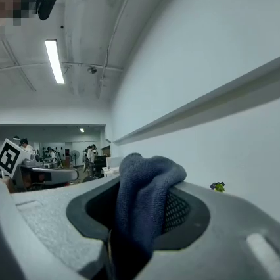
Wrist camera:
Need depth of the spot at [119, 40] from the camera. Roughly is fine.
about 4 ft
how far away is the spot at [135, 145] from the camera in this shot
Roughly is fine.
about 7 ft
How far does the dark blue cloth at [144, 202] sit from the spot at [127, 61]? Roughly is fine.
about 8 ft
